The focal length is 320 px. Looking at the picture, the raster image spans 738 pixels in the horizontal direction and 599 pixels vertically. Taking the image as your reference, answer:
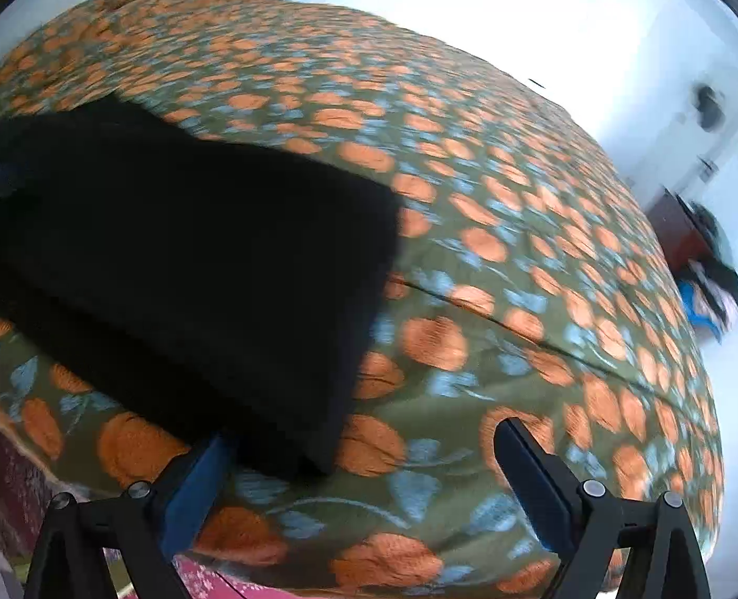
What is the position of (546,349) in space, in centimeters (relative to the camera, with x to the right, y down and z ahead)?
(12.5, 3.3, 20.1)

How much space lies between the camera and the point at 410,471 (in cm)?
11.2

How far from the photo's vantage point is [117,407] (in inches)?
3.64

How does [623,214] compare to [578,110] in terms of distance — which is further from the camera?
[578,110]

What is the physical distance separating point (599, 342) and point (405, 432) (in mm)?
207

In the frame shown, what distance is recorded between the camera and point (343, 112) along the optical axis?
33.0 centimetres

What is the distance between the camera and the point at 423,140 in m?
0.332

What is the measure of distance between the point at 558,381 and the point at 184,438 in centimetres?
19.9

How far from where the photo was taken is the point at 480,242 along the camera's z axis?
23.8 cm

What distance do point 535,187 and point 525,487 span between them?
1.262ft

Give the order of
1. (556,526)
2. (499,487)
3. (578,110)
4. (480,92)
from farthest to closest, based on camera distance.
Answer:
(578,110), (480,92), (499,487), (556,526)

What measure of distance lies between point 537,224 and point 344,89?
1.012ft

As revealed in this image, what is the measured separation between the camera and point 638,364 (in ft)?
0.751

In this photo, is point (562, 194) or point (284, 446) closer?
point (284, 446)

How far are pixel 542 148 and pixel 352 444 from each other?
60.9cm

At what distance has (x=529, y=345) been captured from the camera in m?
0.194

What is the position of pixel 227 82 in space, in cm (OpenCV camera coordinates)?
(-18.8, -30.2, 33.6)

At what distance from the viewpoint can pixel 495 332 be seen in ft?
0.616

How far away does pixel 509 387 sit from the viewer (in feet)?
0.514

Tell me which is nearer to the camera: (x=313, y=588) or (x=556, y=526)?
(x=556, y=526)

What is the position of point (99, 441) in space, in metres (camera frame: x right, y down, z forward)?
(-0.103, 0.051, 0.082)

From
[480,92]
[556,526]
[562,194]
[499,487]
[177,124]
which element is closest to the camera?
[556,526]

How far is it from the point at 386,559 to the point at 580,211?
475mm
